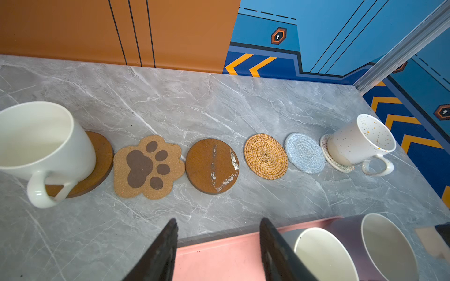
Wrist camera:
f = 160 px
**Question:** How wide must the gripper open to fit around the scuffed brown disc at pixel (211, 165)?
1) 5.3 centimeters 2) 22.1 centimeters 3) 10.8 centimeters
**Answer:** 3

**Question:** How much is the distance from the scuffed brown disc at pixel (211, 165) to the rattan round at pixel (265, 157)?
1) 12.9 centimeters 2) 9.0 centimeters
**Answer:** 1

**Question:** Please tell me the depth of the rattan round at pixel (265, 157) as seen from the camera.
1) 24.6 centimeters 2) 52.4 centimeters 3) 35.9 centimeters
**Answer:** 3

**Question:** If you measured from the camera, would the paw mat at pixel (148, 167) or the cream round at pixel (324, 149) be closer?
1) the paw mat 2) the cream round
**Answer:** 1

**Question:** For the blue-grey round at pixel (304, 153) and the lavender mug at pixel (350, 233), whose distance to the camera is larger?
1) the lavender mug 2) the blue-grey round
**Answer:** 2

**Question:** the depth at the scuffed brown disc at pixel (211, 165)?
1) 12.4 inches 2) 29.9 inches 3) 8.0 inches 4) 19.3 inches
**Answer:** 1

